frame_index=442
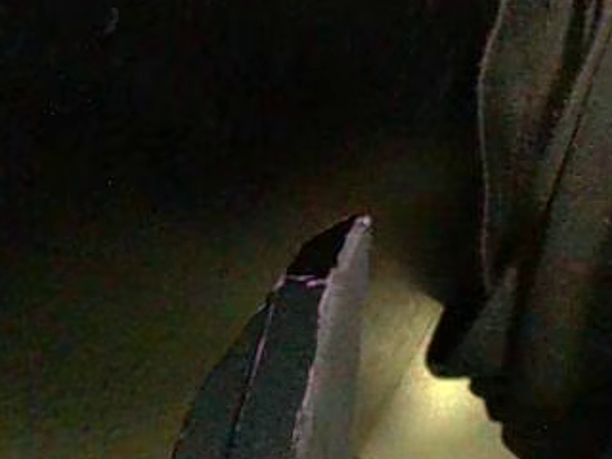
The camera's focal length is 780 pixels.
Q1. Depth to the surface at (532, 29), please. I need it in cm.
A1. ~15.5 centimeters.

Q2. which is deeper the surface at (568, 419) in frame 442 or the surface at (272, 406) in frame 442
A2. The surface at (568, 419) in frame 442.

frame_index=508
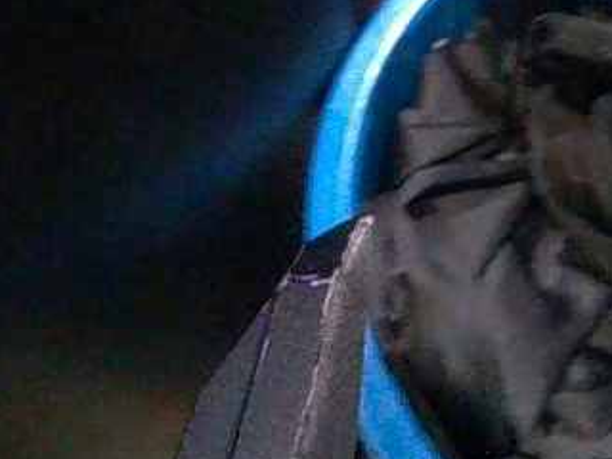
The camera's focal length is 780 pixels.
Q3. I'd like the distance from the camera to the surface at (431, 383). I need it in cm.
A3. ~23.9 centimeters.

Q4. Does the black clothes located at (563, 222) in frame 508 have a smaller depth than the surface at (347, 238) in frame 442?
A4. No.

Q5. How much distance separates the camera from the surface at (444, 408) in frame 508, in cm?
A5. ~24.1 centimeters.

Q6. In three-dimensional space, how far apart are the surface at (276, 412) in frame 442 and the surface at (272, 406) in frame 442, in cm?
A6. ~0.1 centimeters.

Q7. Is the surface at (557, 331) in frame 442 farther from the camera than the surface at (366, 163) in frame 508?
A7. No.

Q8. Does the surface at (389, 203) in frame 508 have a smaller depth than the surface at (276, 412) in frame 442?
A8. No.

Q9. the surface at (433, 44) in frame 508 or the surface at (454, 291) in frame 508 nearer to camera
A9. The surface at (454, 291) in frame 508.

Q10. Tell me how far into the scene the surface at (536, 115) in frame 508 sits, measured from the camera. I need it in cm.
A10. ~28.1 centimeters.

